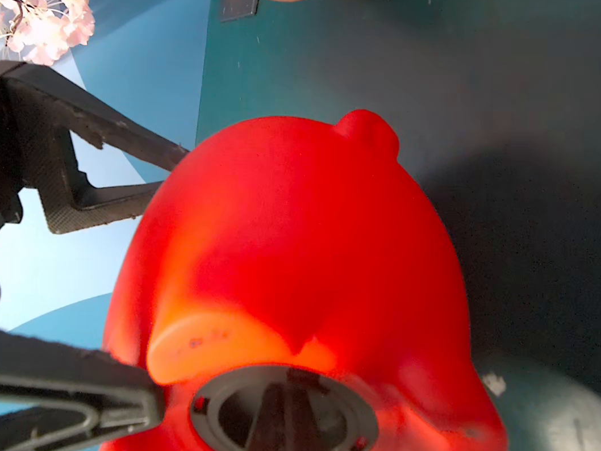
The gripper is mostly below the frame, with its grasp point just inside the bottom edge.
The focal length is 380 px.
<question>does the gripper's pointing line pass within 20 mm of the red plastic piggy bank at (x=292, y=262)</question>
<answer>no</answer>
